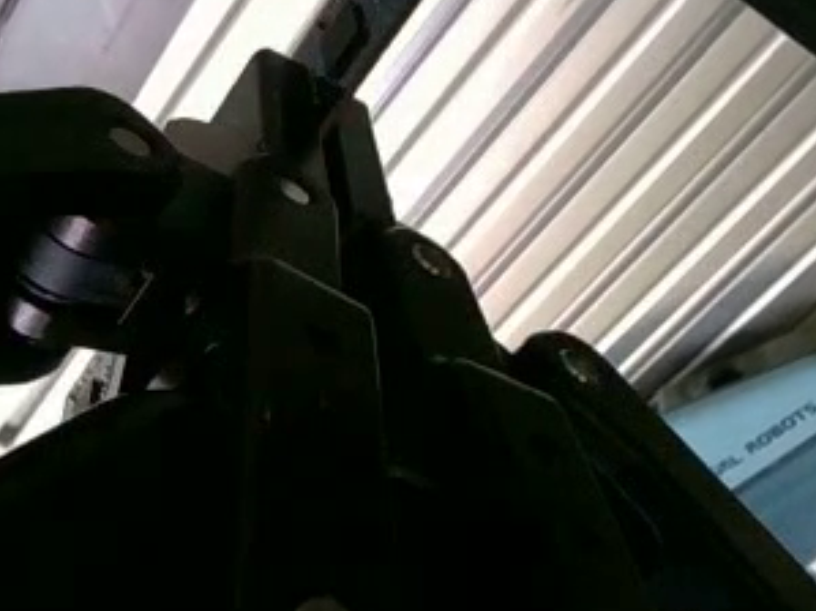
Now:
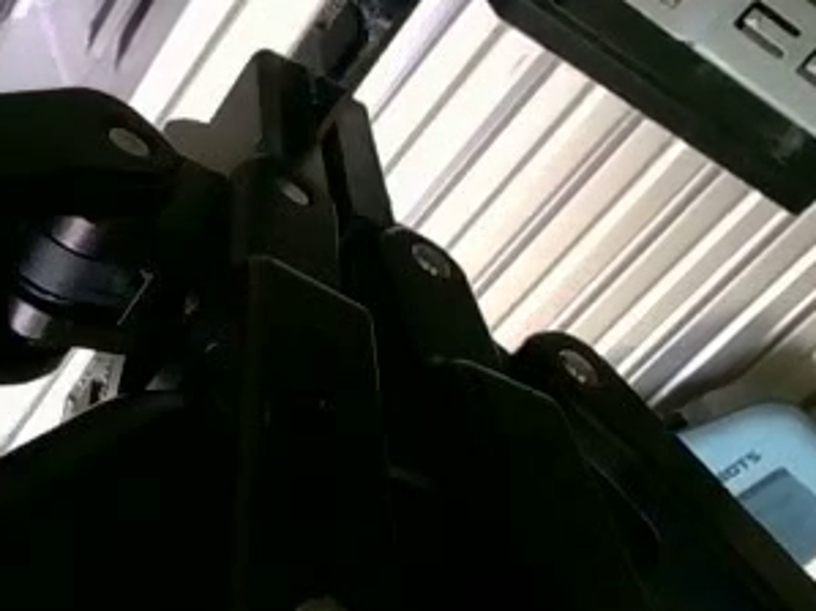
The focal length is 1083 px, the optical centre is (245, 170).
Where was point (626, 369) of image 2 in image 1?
[674, 325]
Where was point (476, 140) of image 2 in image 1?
[530, 75]
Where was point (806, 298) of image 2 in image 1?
out of view
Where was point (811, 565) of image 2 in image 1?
out of view
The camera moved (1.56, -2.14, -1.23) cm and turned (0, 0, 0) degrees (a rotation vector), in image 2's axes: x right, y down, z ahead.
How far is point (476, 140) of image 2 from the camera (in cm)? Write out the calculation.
Same point in image 1: (530, 75)
Lens distortion: small
Without the rotation = (530, 75) rotated by (0, 0, 0) degrees = (530, 75)
Parallax in y = 75 - 140 = -65 px
Pixels from centre = 75 - 170 = -95 px
Depth = (focal length * move down - pixels from centre * move ahead) / parallax = (1083 * (-2.14) - (-95) * (-1.23)) / (-65) = (-2317.62 - 116.85) / (-65) = -2434.47 / (-65) = 37.5 cm
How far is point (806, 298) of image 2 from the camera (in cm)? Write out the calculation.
Same point in image 1: out of view, so can't triangulate
Depth: about 41.5 cm
